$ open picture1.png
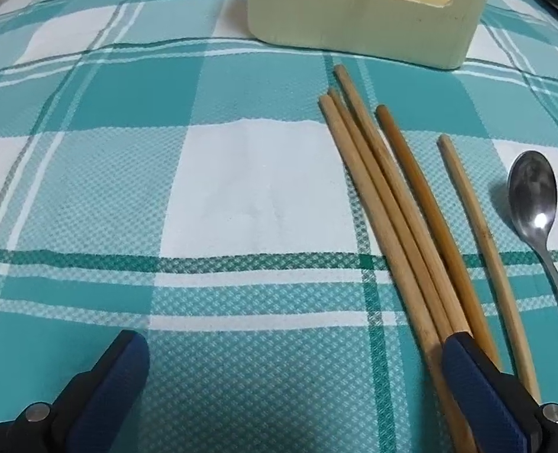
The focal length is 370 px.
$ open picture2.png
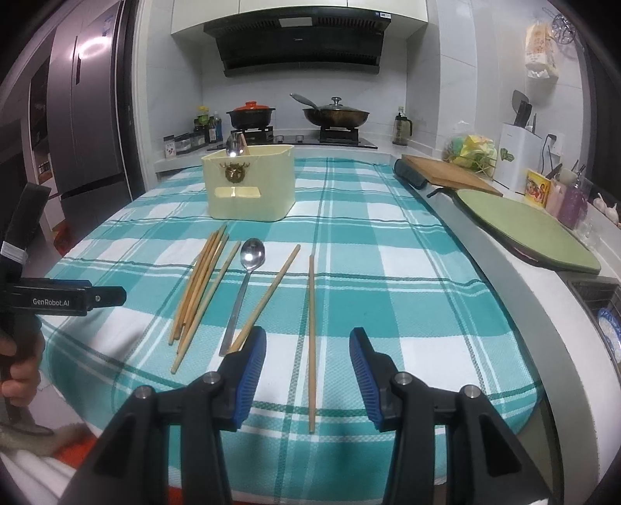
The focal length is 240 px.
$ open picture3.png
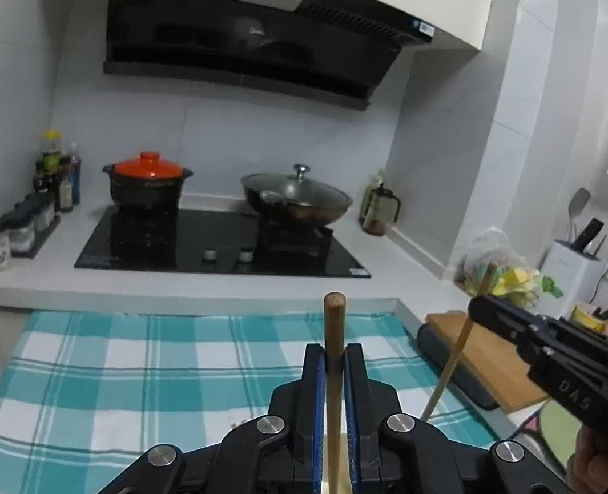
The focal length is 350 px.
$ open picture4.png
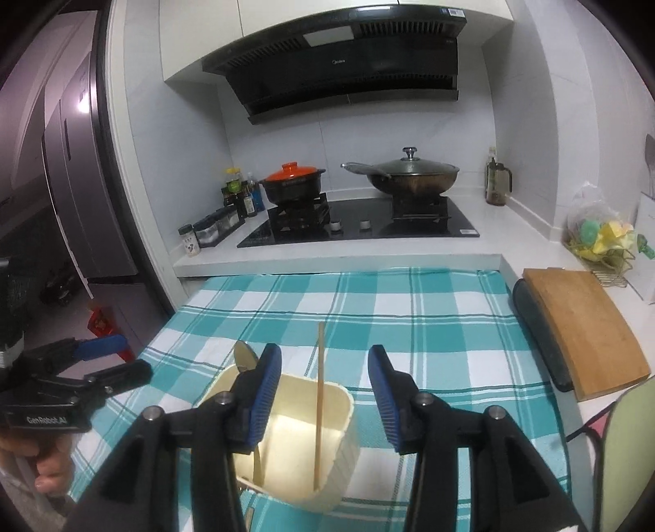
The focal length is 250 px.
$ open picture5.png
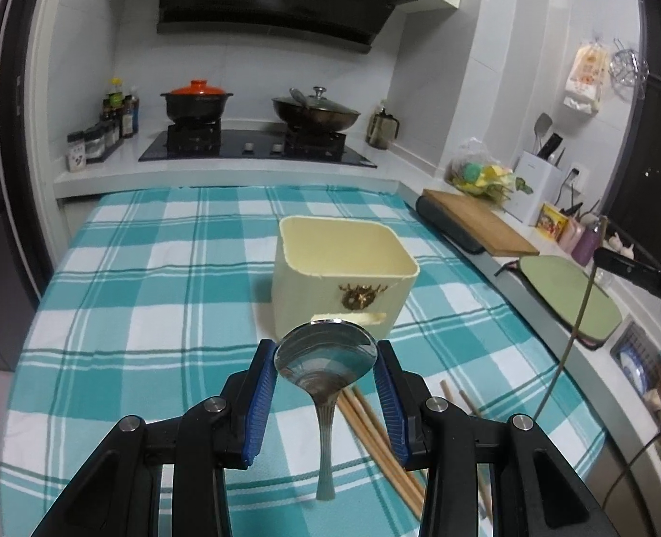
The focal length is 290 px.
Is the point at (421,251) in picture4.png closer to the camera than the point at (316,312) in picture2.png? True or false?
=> False
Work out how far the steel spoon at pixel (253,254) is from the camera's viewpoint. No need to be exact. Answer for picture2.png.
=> 31 centimetres
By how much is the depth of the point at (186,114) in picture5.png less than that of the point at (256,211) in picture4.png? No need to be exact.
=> 39 centimetres
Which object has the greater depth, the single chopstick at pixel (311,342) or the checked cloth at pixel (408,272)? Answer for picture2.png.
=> The checked cloth
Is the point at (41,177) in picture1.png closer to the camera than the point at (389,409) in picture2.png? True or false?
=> False
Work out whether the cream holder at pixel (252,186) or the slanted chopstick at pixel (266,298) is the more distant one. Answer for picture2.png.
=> The cream holder
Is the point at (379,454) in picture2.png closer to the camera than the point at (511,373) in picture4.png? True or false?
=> True
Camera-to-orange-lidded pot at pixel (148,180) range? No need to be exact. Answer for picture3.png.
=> 79 centimetres
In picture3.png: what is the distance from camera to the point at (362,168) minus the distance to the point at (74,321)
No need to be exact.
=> 74 centimetres
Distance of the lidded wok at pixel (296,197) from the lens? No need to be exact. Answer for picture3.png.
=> 89 centimetres
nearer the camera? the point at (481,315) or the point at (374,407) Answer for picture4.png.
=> The point at (374,407)
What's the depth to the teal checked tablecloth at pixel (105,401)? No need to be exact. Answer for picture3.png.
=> 45 centimetres
